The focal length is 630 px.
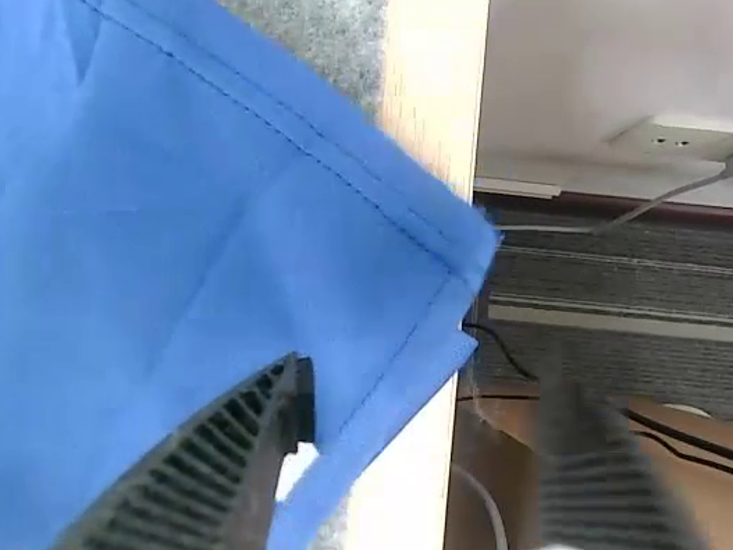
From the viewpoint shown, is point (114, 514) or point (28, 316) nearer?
point (114, 514)

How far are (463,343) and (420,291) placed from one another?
0.016 metres

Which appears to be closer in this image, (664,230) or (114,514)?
(114,514)

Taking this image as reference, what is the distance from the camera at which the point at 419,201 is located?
0.497 ft

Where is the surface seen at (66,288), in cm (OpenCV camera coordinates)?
(-7.9, 0.4, 16.4)

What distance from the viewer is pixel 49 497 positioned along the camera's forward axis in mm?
165

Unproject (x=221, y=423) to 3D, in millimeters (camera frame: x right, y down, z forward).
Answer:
(-24, 25, 105)

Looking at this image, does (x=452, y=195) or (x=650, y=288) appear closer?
(x=452, y=195)

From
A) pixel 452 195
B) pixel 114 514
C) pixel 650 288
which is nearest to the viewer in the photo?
pixel 114 514

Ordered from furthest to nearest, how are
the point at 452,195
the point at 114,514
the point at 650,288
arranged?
1. the point at 650,288
2. the point at 452,195
3. the point at 114,514

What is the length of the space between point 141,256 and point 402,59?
0.273 feet

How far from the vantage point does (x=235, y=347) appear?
161mm

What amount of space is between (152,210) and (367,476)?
87mm

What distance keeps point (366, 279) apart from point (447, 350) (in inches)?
1.03

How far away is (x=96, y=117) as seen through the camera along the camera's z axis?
0.158m

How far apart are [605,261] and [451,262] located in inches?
35.91

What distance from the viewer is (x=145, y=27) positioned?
0.155 metres

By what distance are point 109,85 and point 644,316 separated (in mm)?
980

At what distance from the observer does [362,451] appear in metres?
0.151

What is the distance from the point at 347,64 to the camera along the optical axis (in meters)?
0.156

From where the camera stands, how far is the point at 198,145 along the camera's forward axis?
158 millimetres

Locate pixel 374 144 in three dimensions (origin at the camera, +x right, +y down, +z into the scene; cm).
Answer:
(0.2, -3.1, 15.1)

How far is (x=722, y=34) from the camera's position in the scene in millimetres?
439
